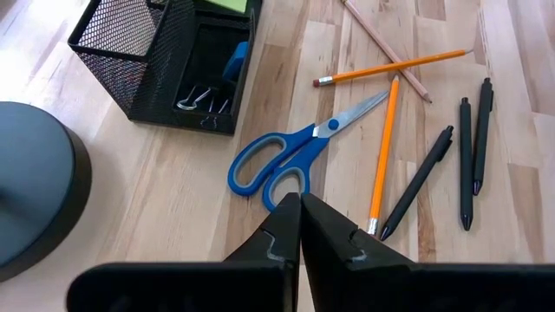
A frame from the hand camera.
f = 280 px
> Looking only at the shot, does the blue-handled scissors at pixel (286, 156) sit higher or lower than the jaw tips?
In the shot, the blue-handled scissors at pixel (286, 156) appears higher than the jaw tips.
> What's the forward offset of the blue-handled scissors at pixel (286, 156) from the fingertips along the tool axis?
The blue-handled scissors at pixel (286, 156): 150 mm.
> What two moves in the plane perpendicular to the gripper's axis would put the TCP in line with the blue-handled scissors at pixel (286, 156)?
You'd move 4 mm to the left and 32 mm down.
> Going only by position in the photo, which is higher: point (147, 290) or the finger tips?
In the photo, the finger tips appear higher than point (147, 290).
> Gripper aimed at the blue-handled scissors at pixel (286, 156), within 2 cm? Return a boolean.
false
